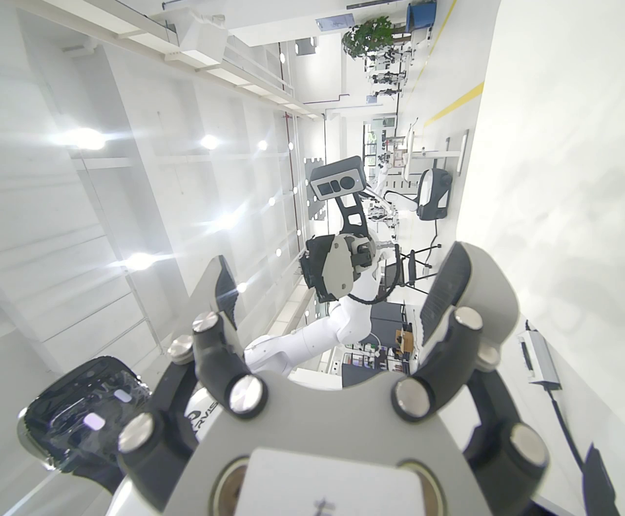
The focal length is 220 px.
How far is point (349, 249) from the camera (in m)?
0.28
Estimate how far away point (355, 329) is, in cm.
58.1
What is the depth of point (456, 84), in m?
2.75
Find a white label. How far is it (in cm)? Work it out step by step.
Position in the image: (283, 483)
Edge pixels: (244, 482), (419, 482)
Span in the image = 419 − 244 = 175 px
True span ≈ 4.0 cm
Distance from the camera = focal length × true span / span in the image = 220 × 4.0 / 175 = 5.0 cm
